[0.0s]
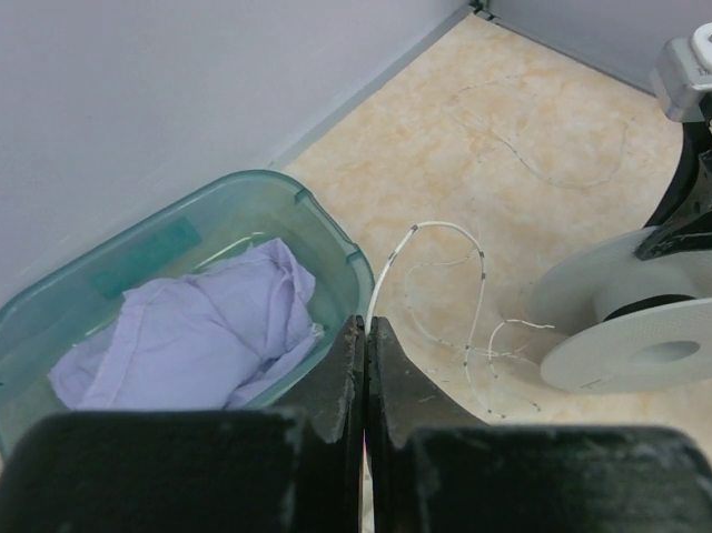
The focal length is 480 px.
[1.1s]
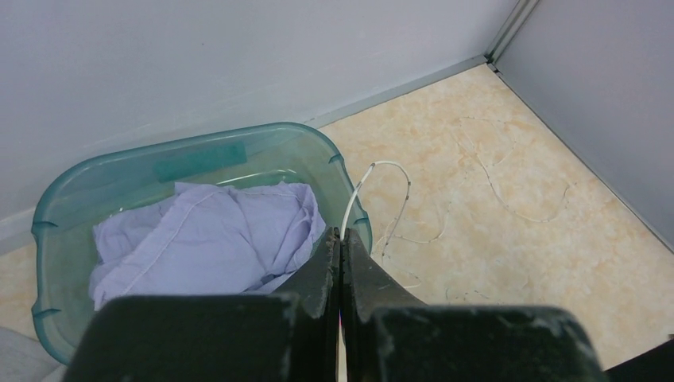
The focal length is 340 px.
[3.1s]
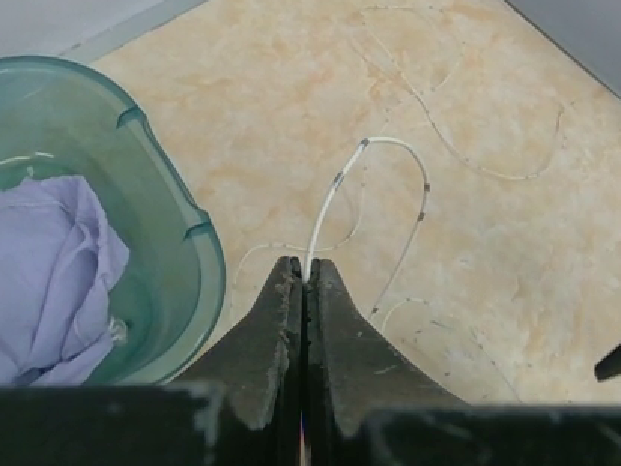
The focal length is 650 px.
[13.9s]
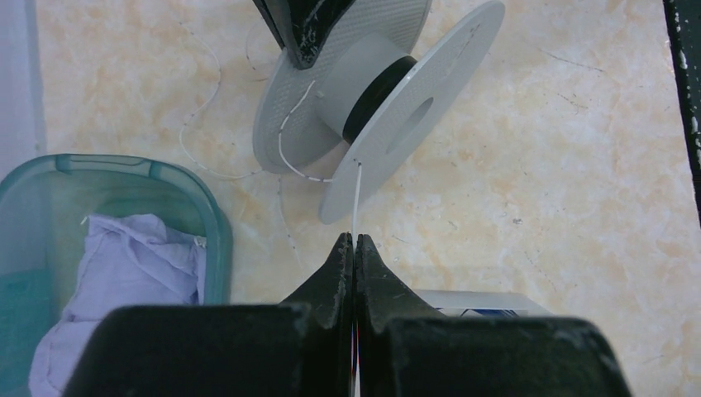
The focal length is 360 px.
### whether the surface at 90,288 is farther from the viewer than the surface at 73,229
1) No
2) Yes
1)

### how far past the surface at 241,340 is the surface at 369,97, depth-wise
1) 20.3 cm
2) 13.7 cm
1)

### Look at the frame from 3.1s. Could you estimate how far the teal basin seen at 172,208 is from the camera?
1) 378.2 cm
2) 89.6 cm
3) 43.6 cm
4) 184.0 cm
3)

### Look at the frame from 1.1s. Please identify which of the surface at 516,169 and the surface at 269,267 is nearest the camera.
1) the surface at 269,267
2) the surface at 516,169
1)

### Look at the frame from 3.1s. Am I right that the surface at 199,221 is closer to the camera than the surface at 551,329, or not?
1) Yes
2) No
1)

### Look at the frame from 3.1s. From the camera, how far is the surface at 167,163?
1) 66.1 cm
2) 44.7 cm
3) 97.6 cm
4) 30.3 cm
2)

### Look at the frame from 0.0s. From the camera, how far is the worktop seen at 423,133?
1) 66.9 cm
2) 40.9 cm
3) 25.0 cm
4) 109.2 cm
1)

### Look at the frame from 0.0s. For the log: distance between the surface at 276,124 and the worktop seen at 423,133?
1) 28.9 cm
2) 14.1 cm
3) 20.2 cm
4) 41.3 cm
3)

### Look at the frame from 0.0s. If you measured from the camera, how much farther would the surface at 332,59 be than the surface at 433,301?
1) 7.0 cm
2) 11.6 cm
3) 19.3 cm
2)

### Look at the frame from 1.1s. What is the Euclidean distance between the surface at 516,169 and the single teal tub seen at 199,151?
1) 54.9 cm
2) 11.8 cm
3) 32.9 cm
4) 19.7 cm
1)

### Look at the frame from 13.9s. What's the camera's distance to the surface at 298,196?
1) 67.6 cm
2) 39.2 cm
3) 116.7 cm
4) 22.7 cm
2)

